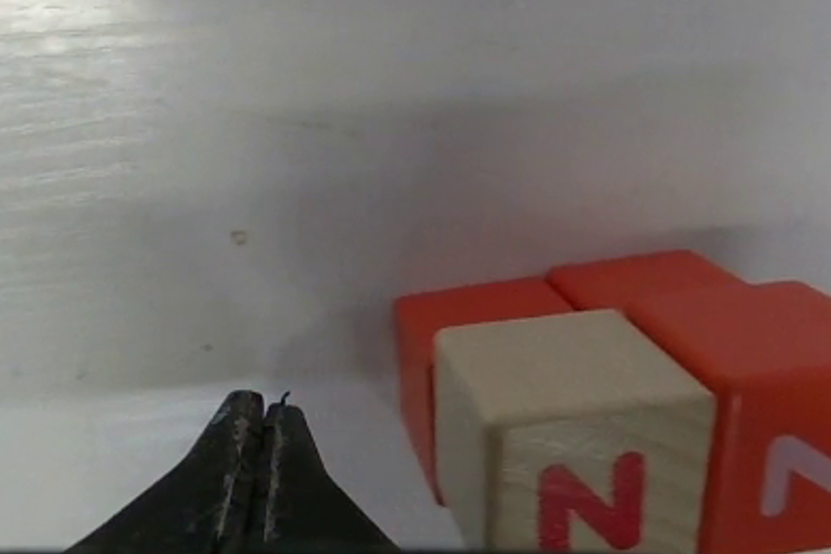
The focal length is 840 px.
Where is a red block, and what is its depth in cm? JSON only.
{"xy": [825, 393], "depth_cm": 10.6}
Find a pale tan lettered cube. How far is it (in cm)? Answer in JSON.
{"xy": [576, 429], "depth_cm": 10.5}
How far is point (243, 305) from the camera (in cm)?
15.8
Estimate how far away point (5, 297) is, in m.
0.15
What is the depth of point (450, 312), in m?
0.15
